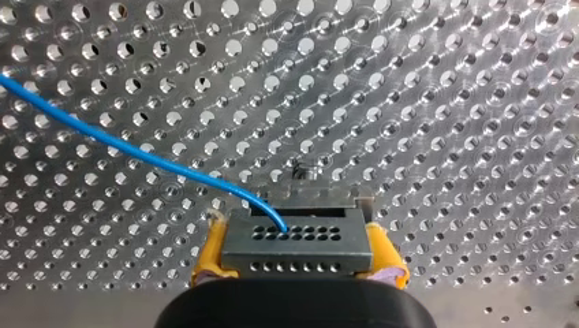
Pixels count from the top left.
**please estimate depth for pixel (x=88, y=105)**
9.7 inches.

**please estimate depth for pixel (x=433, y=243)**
11.3 inches.

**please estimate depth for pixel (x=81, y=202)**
10.9 inches.

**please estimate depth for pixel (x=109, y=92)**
9.5 inches.

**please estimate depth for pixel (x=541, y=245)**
11.4 inches.

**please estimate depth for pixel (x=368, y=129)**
9.8 inches.

